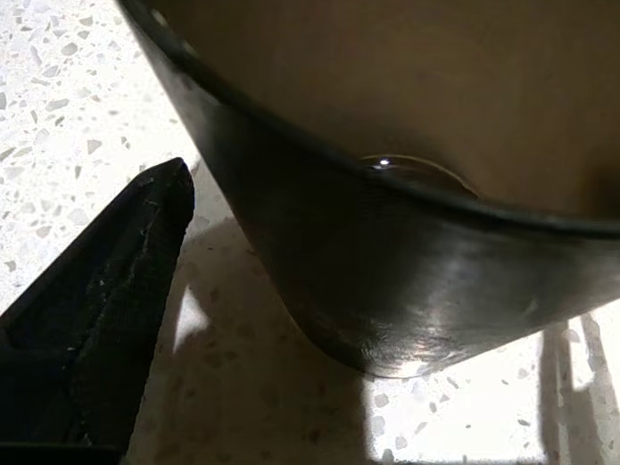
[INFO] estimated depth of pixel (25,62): 18 cm.
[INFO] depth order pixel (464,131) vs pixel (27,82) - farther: Pixel (27,82).
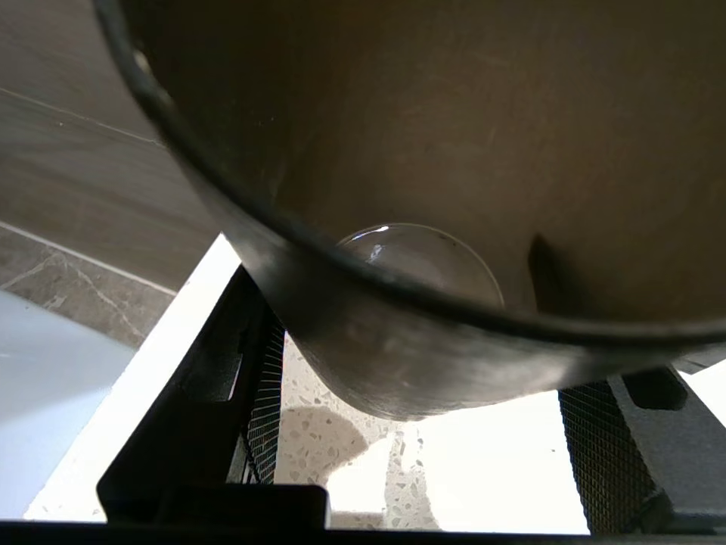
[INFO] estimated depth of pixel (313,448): 23 cm.
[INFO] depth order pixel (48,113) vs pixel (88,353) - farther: Pixel (88,353).
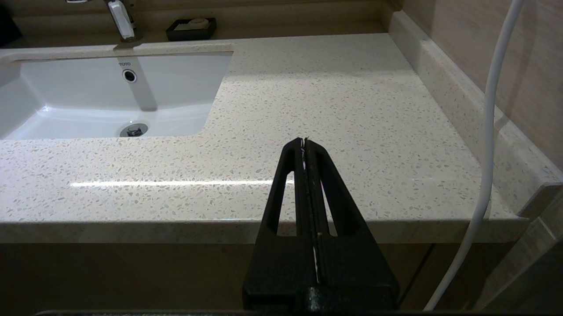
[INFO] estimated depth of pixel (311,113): 36 cm.
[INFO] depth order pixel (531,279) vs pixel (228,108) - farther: Pixel (228,108).
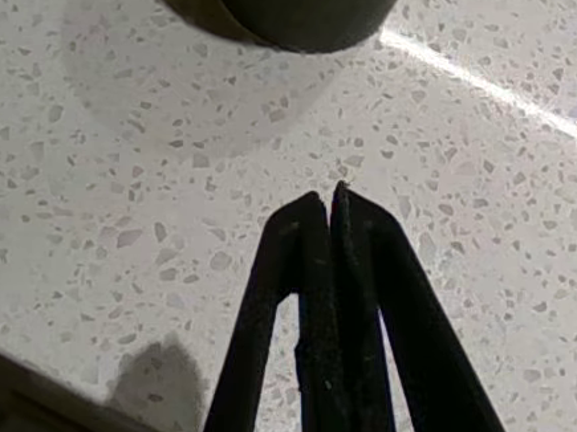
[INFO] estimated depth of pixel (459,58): 28 cm.
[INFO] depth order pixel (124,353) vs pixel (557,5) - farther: Pixel (557,5).
